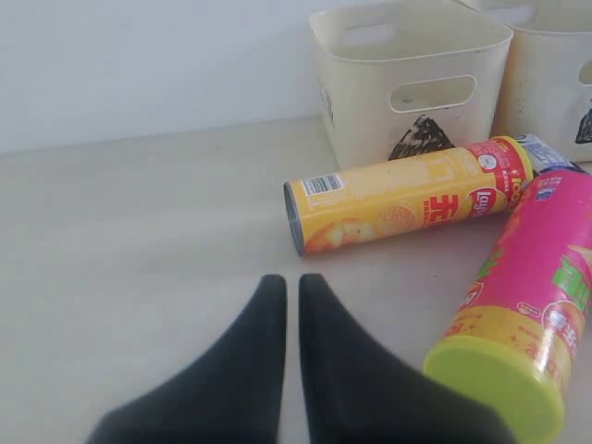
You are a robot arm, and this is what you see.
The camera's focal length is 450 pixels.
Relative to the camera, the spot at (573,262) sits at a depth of 29 cm.
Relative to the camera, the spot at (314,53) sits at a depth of 61 cm.
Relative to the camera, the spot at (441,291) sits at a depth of 36 cm.
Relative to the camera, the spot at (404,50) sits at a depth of 65 cm.
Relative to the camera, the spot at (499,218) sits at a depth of 43 cm.
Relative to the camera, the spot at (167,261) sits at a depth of 43 cm.
